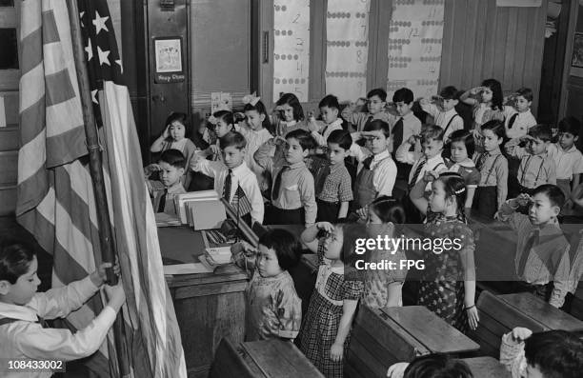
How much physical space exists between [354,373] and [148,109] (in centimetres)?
568

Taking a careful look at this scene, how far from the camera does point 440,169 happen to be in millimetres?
7008

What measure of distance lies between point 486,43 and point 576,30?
140 cm

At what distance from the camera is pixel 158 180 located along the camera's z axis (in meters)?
7.34

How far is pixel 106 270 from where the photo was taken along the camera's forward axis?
3.71 m

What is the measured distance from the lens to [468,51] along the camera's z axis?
37.5 ft

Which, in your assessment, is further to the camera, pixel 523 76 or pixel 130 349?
pixel 523 76

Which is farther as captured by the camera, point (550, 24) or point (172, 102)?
point (550, 24)

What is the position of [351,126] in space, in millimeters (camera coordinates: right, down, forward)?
(798, -843, 10320)

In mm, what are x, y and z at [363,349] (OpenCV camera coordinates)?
(416, 930, 4449)

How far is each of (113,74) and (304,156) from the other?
3715 mm

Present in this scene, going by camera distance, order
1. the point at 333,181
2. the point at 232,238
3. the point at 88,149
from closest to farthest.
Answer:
the point at 88,149, the point at 232,238, the point at 333,181

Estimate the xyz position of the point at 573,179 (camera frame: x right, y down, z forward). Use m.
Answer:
(3.16, -0.11, 8.62)

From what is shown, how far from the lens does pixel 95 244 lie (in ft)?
13.1

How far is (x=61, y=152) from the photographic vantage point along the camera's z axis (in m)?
3.71

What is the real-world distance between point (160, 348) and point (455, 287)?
2377mm

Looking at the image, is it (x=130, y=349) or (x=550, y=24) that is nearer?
(x=130, y=349)

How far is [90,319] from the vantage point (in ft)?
13.9

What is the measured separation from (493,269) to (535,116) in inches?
245

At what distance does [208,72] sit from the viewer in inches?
388

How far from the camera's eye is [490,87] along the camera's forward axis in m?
10.6

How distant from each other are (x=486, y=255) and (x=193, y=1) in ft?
16.3

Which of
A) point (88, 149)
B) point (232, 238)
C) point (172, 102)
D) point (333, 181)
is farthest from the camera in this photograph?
point (172, 102)
